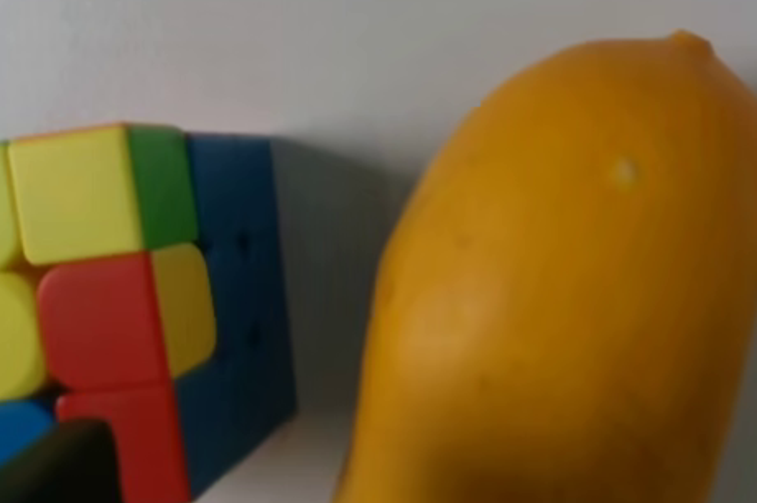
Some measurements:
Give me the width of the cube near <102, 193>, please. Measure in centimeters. Something like 2.5cm.
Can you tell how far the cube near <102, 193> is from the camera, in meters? Looks like 0.140m.
